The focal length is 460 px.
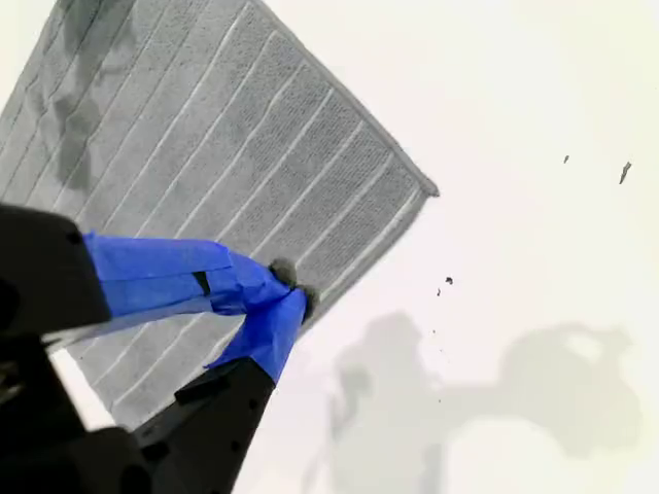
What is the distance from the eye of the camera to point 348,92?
23.9 cm

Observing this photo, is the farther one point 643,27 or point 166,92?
point 166,92

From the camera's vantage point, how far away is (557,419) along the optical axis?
21.9 cm

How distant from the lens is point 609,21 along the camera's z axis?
19.1cm

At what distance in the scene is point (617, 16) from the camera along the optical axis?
190 mm

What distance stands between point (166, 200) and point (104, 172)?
53mm

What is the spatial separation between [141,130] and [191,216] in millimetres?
64

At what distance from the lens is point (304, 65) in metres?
0.24

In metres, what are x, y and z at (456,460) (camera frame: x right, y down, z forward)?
(0.064, 0.111, 0.241)

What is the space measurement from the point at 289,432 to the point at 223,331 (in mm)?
72

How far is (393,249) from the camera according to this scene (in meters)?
0.24

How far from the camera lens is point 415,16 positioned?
0.734 ft

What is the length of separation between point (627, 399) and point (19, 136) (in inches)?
16.38

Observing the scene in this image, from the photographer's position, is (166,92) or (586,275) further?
(166,92)

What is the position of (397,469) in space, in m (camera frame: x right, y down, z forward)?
(0.035, 0.122, 0.255)

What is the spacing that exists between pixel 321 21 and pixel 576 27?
12.0cm

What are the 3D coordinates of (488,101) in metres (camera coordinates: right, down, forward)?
(0.071, -0.066, 0.214)

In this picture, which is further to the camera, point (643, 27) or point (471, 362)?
point (471, 362)

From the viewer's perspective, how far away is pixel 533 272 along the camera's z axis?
0.704 ft

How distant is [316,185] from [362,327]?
3.19 inches

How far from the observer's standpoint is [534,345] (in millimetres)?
219
